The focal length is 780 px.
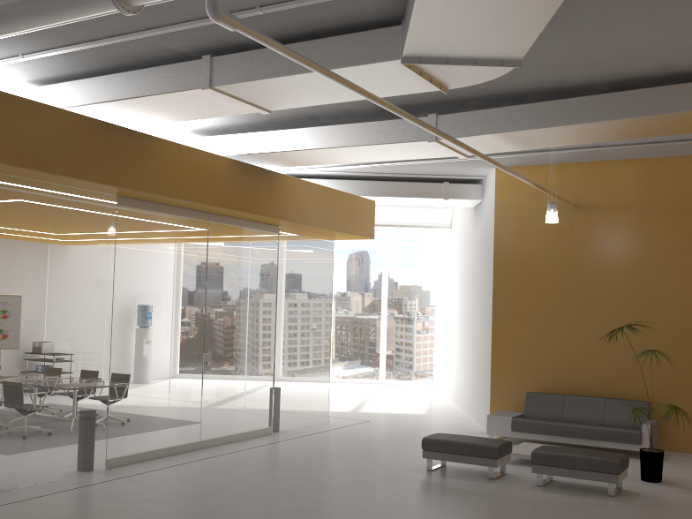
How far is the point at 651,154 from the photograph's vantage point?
39.4 feet

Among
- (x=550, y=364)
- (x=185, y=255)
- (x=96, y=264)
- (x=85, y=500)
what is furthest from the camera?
(x=550, y=364)

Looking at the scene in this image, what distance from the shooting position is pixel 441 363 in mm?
19741

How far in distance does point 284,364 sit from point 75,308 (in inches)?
172

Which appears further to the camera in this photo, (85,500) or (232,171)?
(232,171)

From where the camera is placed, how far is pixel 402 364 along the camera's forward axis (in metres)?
21.3

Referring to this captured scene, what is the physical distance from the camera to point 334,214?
511 inches

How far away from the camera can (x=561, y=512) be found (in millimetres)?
7876

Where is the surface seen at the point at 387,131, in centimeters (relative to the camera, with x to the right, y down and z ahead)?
(51, -155, 956)

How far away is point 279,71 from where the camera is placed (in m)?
7.25

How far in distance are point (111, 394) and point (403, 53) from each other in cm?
551

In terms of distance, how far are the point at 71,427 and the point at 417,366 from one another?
13417mm

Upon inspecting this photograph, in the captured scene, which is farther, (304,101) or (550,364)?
(550,364)

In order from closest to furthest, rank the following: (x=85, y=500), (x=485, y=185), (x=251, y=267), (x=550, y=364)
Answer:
(x=85, y=500) < (x=251, y=267) < (x=550, y=364) < (x=485, y=185)

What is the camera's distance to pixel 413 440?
12.1 m

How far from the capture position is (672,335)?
11.8 m

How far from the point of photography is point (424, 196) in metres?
14.6

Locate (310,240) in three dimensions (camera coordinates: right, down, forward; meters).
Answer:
(-0.60, -0.32, 13.26)

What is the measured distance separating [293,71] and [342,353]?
14737 mm

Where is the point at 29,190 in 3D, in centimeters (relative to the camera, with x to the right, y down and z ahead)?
(-339, -74, 842)

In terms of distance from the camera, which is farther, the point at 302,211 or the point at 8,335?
the point at 302,211

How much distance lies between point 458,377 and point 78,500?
409 inches

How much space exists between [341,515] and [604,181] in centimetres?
750
